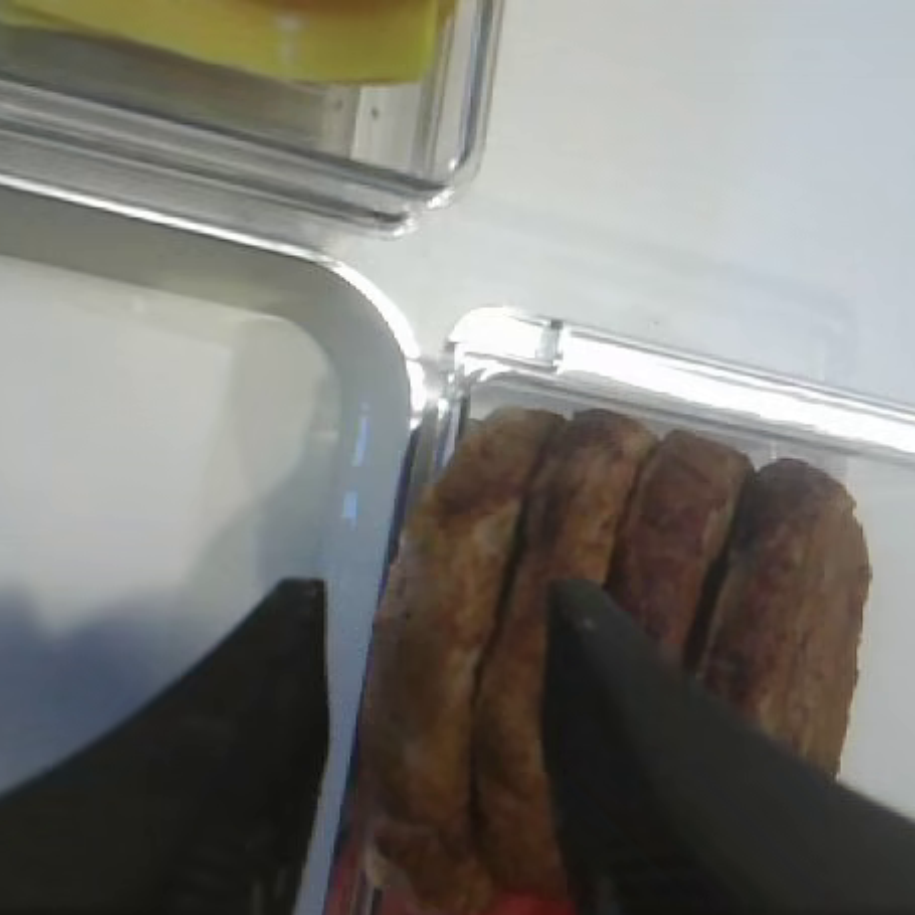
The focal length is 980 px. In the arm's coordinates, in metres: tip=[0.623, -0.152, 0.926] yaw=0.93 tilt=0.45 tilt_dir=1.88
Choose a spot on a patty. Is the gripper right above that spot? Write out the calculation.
Patty: at (435, 618)
Where the gripper would land: (384, 611)
Gap right in the image: about 0.008 m
Gap up in the image: about 0.000 m
Image right, in the arm's axes = (cos(yaw), sin(yaw)) = (cos(0.93), sin(0.93)) = (0.598, 0.802)
Image up, in the arm's axes = (-sin(yaw), cos(yaw)) = (-0.802, 0.598)
Move = gap right * image right + gap up * image up = 0.008 * (0.598, 0.802) + 0.000 * (-0.802, 0.598) = (0.005, 0.006) m
Goal = tip + move = (0.623, -0.152) + (0.005, 0.006) = (0.628, -0.146) m
Length of the move = sqrt(0.005^2 + 0.006^2) = 0.008 m
Lined up (within 0.02 m)? 0.008 < 0.02, so yes
